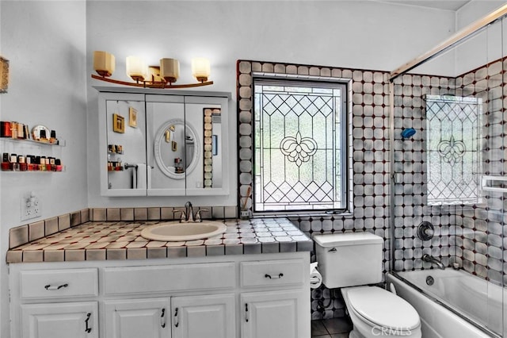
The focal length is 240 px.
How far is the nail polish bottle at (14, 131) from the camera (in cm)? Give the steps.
Endpoints: (14, 121), (14, 138)
Actual size ≈ 8.3 cm
Apparent size = 138 - 121 = 17 px
Distance = focal length × actual size / apparent size = 240 × 8.3 / 17 = 117.2 cm
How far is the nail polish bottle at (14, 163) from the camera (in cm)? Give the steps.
Endpoints: (13, 153), (14, 171)
Actual size ≈ 8.5 cm
Apparent size = √((14 - 13)² + (171 - 153)²) = 18 px
Distance = focal length × actual size / apparent size = 240 × 8.5 / 18 = 113.3 cm
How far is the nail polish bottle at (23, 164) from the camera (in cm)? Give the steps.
Endpoints: (22, 155), (23, 171)
Actual size ≈ 7.9 cm
Apparent size = √((23 - 22)² + (171 - 155)²) = 16 px
Distance = focal length × actual size / apparent size = 240 × 7.9 / 16 = 118.5 cm
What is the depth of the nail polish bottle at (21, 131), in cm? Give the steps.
Endpoints: (21, 123), (21, 138)
Actual size ≈ 7.6 cm
Apparent size = 138 - 123 = 15 px
Distance = focal length × actual size / apparent size = 240 × 7.6 / 15 = 121.6 cm
